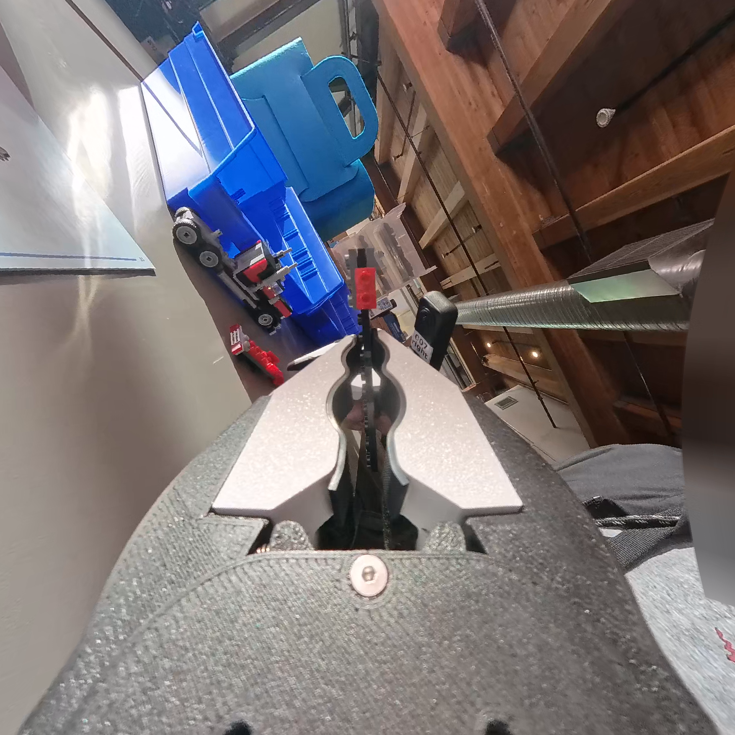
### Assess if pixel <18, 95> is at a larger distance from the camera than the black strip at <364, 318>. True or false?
true

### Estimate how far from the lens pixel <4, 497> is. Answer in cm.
8.1

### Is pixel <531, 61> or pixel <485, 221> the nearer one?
pixel <531, 61>

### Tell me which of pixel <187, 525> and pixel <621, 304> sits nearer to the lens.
pixel <187, 525>

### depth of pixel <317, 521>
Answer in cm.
7.2

